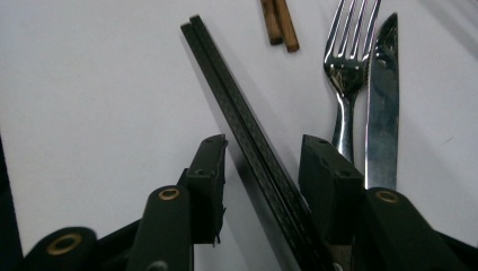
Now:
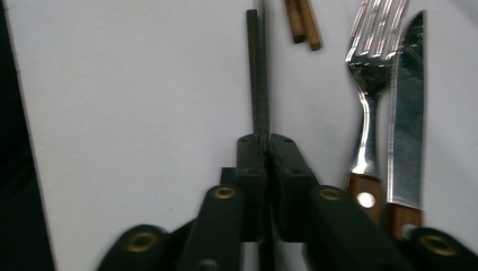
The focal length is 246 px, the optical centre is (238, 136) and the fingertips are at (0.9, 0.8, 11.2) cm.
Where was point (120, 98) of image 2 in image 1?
[96, 102]
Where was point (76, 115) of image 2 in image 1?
[50, 120]
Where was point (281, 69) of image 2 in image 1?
[259, 71]
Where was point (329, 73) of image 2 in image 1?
[307, 75]
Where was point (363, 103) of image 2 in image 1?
[339, 103]
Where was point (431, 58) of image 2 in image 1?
[403, 59]
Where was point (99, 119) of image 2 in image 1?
[75, 123]
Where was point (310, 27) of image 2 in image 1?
[287, 29]
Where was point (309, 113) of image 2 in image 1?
[287, 114]
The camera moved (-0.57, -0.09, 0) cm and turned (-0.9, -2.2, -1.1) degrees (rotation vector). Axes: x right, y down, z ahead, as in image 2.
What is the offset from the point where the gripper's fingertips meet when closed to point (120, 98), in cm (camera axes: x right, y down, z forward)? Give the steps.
In image 1: (96, 102)
Lens distortion: small
Corrected for the turn = (96, 102) rotated by (0.9, 2.2, 1.1) degrees = (109, 96)
Shift in x = 109 - 120 = -11 px
Pixels from centre = 109 - 238 = -129 px
Depth = (focal length * move right - pixels from centre * move ahead) / shift = (246 * (-0.57) - (-129) * 0) / (-11) = (-140.22 - 0) / (-11) = -140.22 / (-11) = 12.7 cm
Right of the camera = (x - centre x) * depth / focal length = (120 - 238) * 12.7 / 246 = -6.1 cm
Down from the camera = (y - centre y) * depth / focal length = (98 - 136) * 12.7 / 246 = -2.0 cm
Offset = (right, down, depth) - fingertips = (-6.1, -2.0, 12.7) - (0.9, 0.8, 11.2) = (-7.0, -2.8, 1.5) cm
Would the fingertips close on that exact spot? no
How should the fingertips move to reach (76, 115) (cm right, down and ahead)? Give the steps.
In image 1: (50, 120)
Lens distortion: small
Corrected for the turn = (50, 120) rotated by (0.9, 2.2, 1.1) degrees = (65, 113)
Shift in x = 65 - 76 = -11 px
Pixels from centre = 65 - 238 = -173 px
Depth = (focal length * move right - pixels from centre * move ahead) / shift = (246 * (-0.57) - (-173) * 0) / (-11) = (-140.22 - 0) / (-11) = -140.22 / (-11) = 12.7 cm
Right of the camera = (x - centre x) * depth / focal length = (76 - 238) * 12.7 / 246 = -8.4 cm
Down from the camera = (y - centre y) * depth / focal length = (115 - 136) * 12.7 / 246 = -1.1 cm
Offset = (right, down, depth) - fingertips = (-8.4, -1.1, 12.7) - (0.9, 0.8, 11.2) = (-9.3, -1.9, 1.5) cm
Would the fingertips close on that exact spot? no
